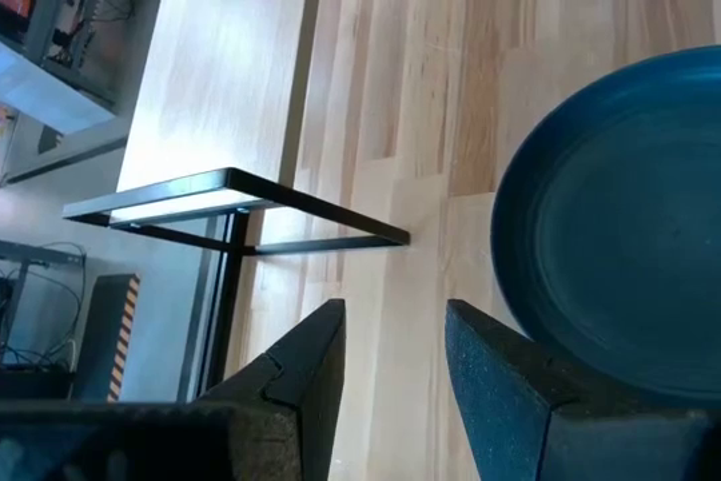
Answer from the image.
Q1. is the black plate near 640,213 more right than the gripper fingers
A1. Yes.

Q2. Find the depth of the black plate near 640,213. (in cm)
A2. 25.6 cm.

